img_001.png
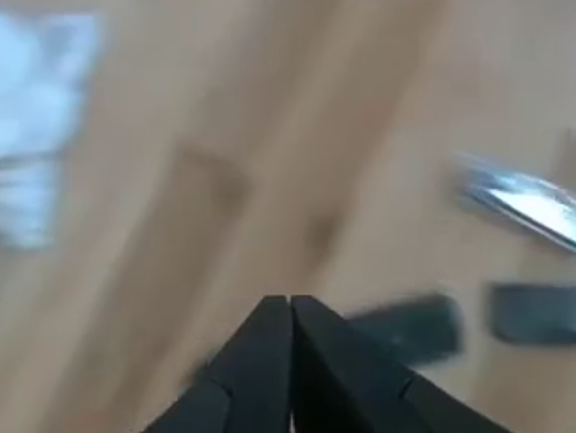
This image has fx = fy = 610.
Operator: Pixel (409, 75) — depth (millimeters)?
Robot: 296mm
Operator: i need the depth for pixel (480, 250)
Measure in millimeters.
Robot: 299mm
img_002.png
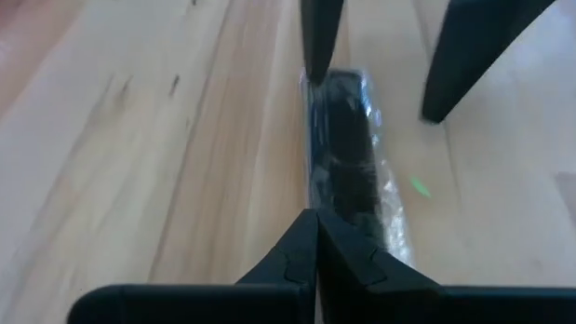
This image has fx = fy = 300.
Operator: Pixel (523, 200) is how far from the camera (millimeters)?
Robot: 124mm
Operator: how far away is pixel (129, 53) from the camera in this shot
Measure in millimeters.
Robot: 176mm
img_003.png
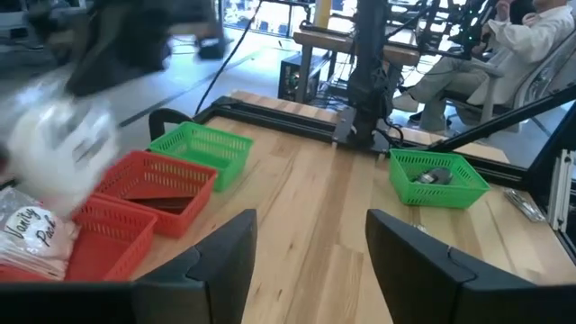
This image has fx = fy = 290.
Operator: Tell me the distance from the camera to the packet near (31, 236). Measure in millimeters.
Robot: 314mm
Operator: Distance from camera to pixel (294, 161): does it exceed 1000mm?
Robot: nope
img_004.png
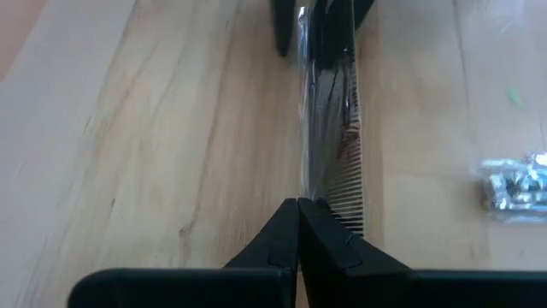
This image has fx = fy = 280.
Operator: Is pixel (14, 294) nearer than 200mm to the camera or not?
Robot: yep
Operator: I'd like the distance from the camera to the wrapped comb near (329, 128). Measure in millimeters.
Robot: 124mm
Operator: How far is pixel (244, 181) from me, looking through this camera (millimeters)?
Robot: 116mm
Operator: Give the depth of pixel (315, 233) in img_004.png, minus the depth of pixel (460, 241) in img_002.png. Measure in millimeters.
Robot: -41mm
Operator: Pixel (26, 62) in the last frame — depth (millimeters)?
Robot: 129mm
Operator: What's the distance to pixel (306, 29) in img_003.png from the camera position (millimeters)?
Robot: 1801mm
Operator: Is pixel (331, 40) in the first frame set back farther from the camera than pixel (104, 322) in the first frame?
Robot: yep
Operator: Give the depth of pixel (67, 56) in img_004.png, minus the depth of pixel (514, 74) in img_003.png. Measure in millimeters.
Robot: -1515mm
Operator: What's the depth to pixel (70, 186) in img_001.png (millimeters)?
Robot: 232mm
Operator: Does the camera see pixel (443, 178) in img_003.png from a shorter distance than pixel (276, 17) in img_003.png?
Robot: yep
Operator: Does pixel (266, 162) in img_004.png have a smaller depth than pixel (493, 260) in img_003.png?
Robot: yep
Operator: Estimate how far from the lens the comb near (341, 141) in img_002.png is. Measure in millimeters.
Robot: 140mm
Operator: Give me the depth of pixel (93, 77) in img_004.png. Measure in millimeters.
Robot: 129mm
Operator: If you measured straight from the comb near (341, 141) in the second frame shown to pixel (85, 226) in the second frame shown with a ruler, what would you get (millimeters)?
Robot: 114mm
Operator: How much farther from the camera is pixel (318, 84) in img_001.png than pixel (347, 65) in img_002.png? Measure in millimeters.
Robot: 110mm
